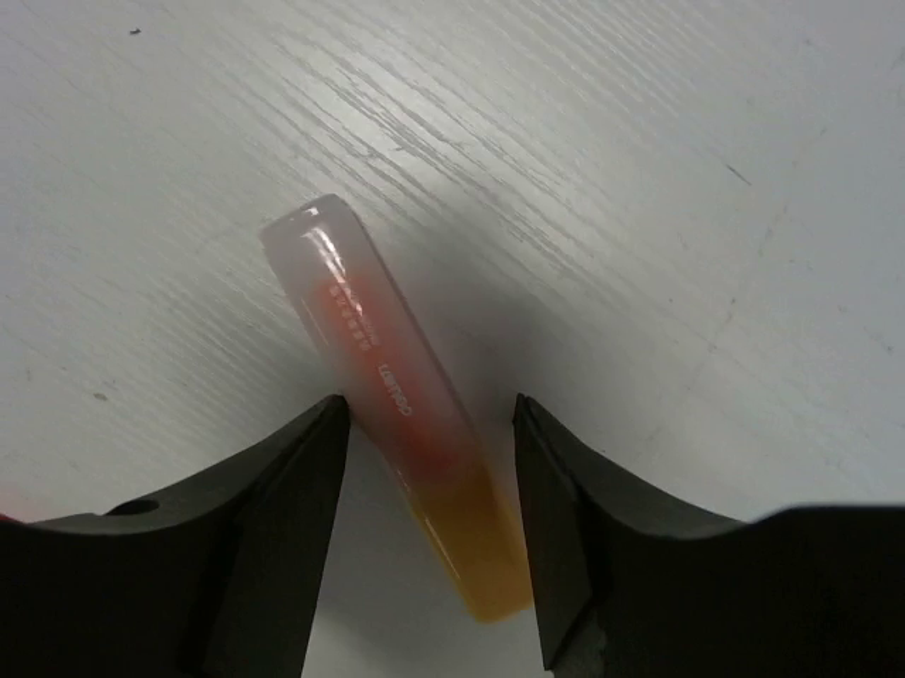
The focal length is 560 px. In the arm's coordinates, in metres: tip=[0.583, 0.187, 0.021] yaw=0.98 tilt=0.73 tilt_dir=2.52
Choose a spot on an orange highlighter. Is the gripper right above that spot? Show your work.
Orange highlighter: at (331, 271)
Spot straight below the gripper: (429, 408)
Gap right in the image ≈ -0.025 m
Gap up in the image ≈ 0.037 m
Image right, in the arm's axes = (cos(yaw), sin(yaw)) = (cos(0.98), sin(0.98)) = (0.557, 0.830)
Image up, in the arm's axes = (-sin(yaw), cos(yaw)) = (-0.830, 0.557)
Move = gap right * image right + gap up * image up = -0.025 * (0.557, 0.830) + 0.037 * (-0.830, 0.557) = (-0.045, 0.000) m
New position = tip + move = (0.583, 0.187) + (-0.045, 0.000) = (0.538, 0.187) m
Length of the move = sqrt((-0.045)^2 + 0.000^2) = 0.045 m
Lined up (within 0.02 m)? 0.045 >= 0.02, so no
